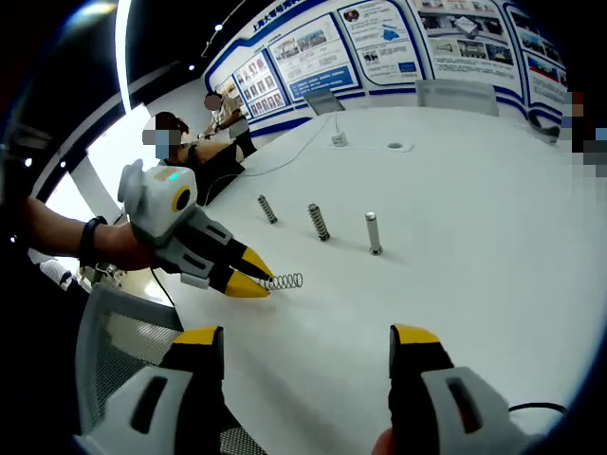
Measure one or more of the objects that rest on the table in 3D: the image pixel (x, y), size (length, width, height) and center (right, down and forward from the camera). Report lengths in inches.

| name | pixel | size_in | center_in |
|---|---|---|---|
| silver metal pin | [376, 248] | [0.5, 0.3, 2.2] | [3.2, 0.4, 8.6] |

